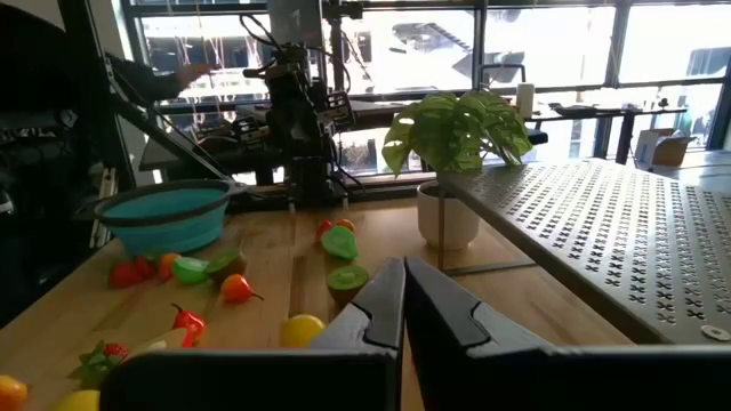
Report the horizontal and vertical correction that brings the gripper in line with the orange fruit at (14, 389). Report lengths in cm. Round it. 30 centimetres to the left, 19 centimetres down
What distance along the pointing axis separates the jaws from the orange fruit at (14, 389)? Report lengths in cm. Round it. 13 centimetres
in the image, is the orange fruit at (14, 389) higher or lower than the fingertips lower
